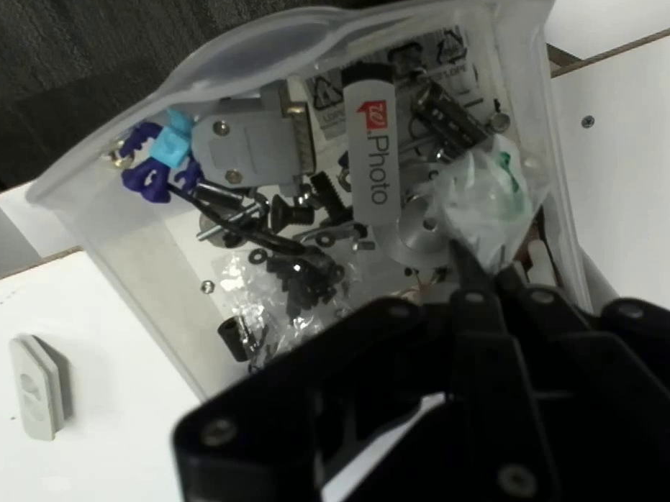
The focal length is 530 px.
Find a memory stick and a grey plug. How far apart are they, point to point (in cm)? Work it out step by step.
Memory stick: at (371, 156), depth ≈ 17.4 cm
Grey plug: at (247, 143), depth ≈ 17.5 cm
Offset in the image plane ≈ 4.2 cm
Depth offset = 17.5 - 17.4 = 0.1 cm
Straight-line distance = sqrt(offset in the image plane^2 + depth offset^2) = sqrt(4.2^2 + 0.1^2) = 4.2 cm
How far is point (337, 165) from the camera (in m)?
0.194
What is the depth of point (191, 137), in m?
0.176
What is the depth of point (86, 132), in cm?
104.1
